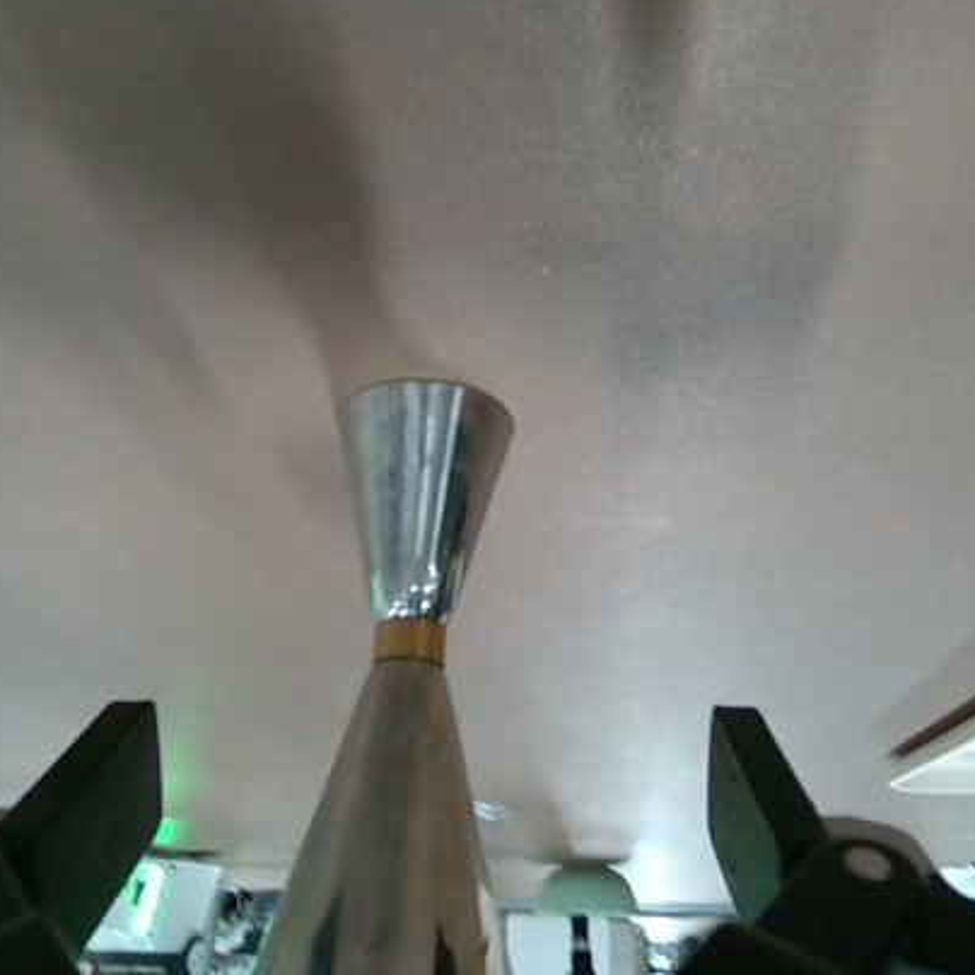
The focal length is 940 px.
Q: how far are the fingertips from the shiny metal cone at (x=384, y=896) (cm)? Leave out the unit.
2.8

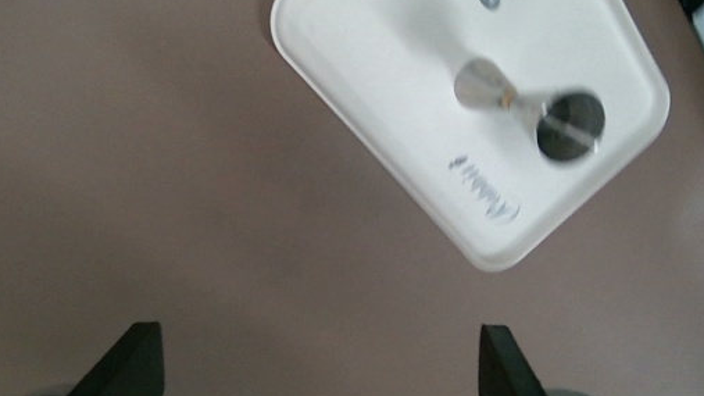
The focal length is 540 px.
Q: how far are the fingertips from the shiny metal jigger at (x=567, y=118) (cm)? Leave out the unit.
21.8

